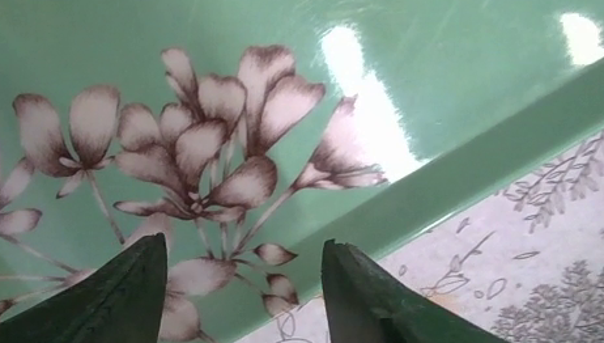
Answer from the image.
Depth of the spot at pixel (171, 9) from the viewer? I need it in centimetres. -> 15.6cm
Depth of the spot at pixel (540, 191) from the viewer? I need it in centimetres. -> 19.4cm
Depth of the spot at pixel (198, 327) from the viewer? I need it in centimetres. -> 18.0cm
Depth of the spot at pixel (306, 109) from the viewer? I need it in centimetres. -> 17.0cm
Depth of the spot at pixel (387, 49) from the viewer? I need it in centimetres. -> 16.9cm
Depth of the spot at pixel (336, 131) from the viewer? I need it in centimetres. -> 17.3cm
